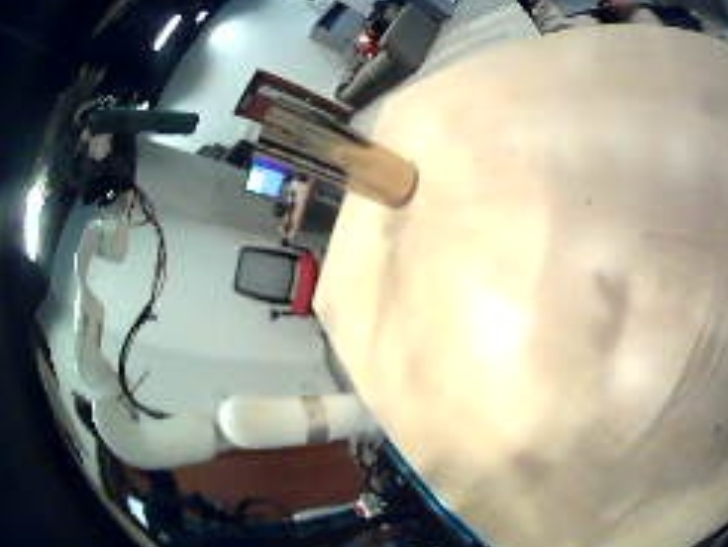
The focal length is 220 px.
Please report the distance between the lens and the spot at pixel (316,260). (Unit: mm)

1880

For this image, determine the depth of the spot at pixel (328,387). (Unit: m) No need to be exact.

2.16

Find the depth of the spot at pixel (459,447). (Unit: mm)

222

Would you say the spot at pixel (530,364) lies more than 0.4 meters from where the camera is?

No

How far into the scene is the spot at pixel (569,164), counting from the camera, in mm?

153

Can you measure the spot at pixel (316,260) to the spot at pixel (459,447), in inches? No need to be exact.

69

